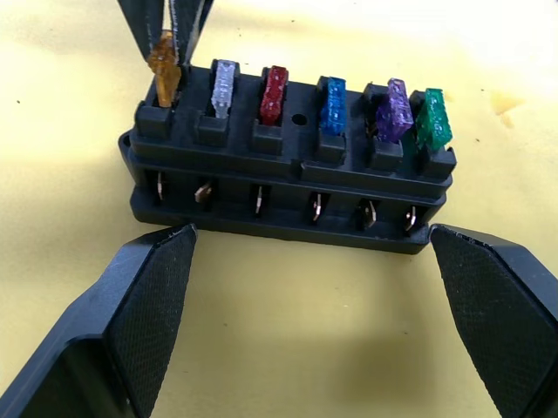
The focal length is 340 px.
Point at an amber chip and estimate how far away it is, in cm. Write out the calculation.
Location: (161, 61)
Edge pixels: (158, 43), (172, 101)
Size in the image = √((172 − 158)² + (101 − 43)²) = 60 px
True size ≈ 1.5 cm
Depth = focal length × true size ÷ size in the image = 340 × 1.5 ÷ 60 = 8.5 cm
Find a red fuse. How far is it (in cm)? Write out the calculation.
Location: (277, 76)
Edge pixels: (267, 124), (279, 66)
Size in the image = √((279 − 267)² + (124 − 66)²) = 59 px
True size ≈ 1.6 cm
Depth = focal length × true size ÷ size in the image = 340 × 1.6 ÷ 59 = 9.2 cm
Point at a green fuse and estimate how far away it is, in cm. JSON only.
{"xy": [432, 124], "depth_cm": 9.5}
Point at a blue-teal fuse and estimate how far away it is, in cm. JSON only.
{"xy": [334, 112], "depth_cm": 9.3}
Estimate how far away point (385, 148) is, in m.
0.09
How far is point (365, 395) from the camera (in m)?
0.09
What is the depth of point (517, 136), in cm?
16.1
